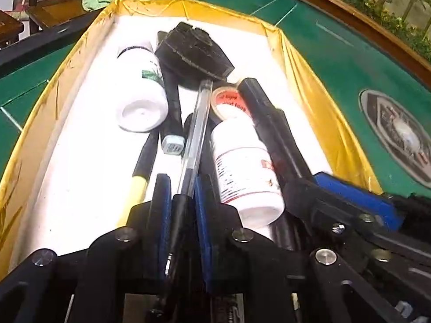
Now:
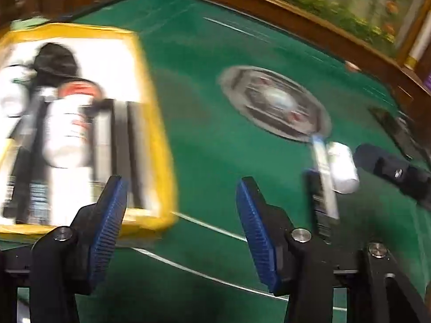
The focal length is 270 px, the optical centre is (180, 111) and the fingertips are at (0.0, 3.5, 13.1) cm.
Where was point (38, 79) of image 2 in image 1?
[170, 75]
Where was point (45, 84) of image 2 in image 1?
[181, 83]
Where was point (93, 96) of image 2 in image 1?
[248, 113]
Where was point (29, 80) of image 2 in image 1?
[161, 76]
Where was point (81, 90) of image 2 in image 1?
[234, 101]
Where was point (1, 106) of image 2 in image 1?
[123, 113]
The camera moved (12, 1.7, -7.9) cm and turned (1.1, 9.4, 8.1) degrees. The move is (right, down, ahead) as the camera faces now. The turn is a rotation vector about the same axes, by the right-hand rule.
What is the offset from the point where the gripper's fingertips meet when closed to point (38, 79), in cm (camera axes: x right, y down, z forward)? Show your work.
In image 1: (170, 75)
Lens distortion: too large to triangulate
Depth: about 27.8 cm
Right of the camera: about -16.4 cm
Down from the camera: about -3.7 cm
Offset = (right, down, depth) - fingertips = (-16.4, -3.7, 27.8) - (0.0, 3.5, 13.1) = (-16.4, -7.2, 14.7) cm
Between the fingers? no
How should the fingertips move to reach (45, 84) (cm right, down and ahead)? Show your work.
In image 1: (181, 83)
Lens distortion: too large to triangulate
Depth: about 27.9 cm
Right of the camera: about -15.5 cm
Down from the camera: about -3.1 cm
Offset = (right, down, depth) - fingertips = (-15.5, -3.1, 27.9) - (0.0, 3.5, 13.1) = (-15.5, -6.6, 14.8) cm
Between the fingers? no
